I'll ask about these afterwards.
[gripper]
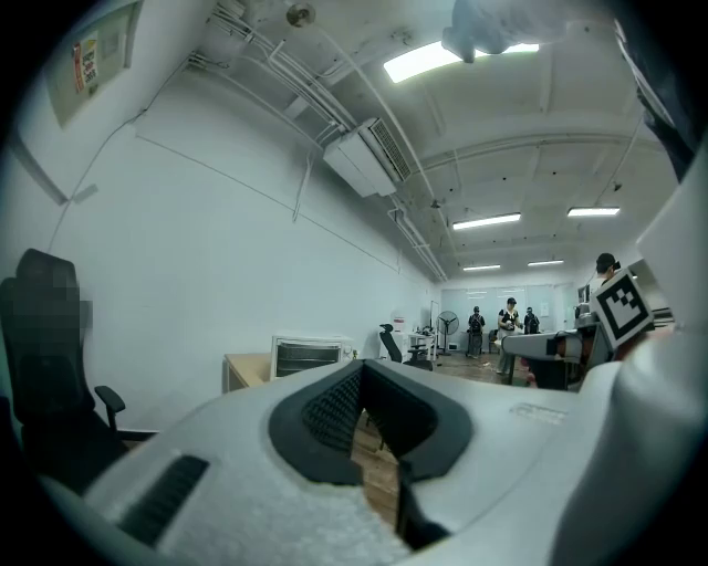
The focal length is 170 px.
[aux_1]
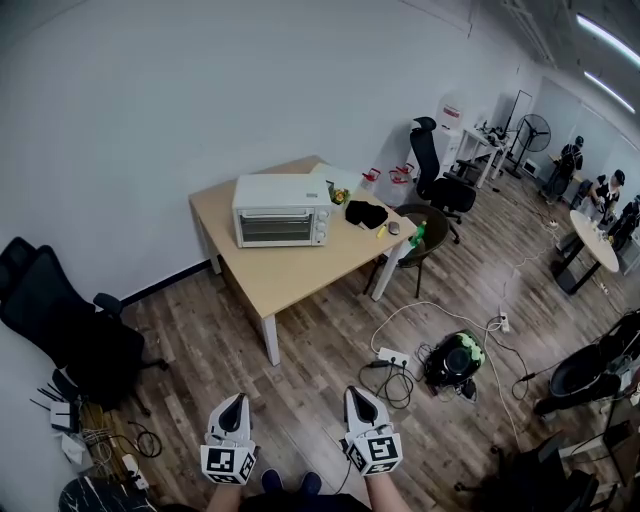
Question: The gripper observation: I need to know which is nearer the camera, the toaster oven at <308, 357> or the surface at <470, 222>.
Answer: the toaster oven at <308, 357>

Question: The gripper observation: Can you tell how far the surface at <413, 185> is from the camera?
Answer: roughly 288 cm

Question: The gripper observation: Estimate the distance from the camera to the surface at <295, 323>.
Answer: roughly 156 cm

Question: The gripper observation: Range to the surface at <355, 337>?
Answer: roughly 231 cm

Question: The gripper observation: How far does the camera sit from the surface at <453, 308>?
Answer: roughly 552 cm

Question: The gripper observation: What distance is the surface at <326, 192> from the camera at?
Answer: roughly 198 cm

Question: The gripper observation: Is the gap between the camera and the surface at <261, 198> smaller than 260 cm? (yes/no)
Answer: yes

